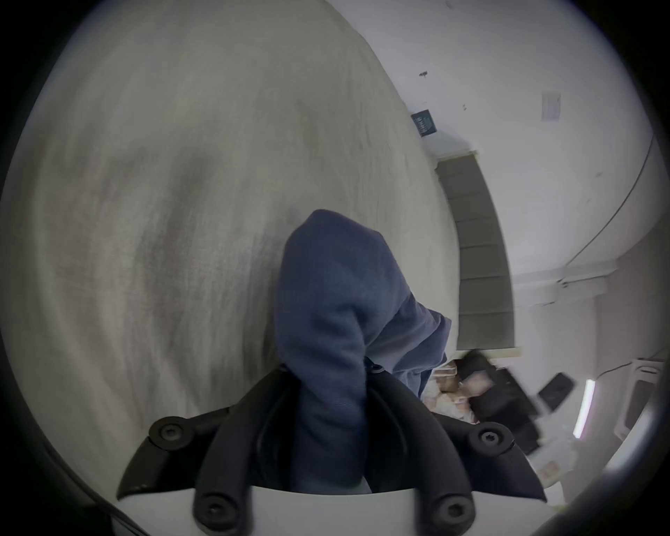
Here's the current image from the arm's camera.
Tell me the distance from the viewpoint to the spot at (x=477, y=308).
735mm
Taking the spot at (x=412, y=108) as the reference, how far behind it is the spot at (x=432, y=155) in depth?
271mm
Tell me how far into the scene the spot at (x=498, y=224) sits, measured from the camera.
764mm
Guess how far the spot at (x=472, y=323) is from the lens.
732mm
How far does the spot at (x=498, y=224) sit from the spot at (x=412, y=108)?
772mm
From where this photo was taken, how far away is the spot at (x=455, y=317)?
717mm
